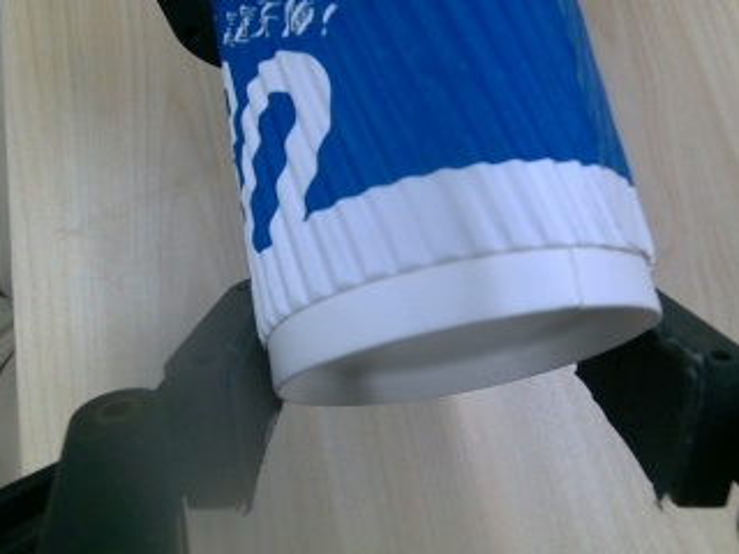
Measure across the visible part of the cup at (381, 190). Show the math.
True size ≈ 5.1 cm
Endpoints: (243, 210), (623, 157)
Size in the image = √((623 - 243)² + (210 - 157)²) = 384 px
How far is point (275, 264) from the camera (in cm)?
6.4
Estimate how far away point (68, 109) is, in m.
0.21
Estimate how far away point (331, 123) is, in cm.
6.0
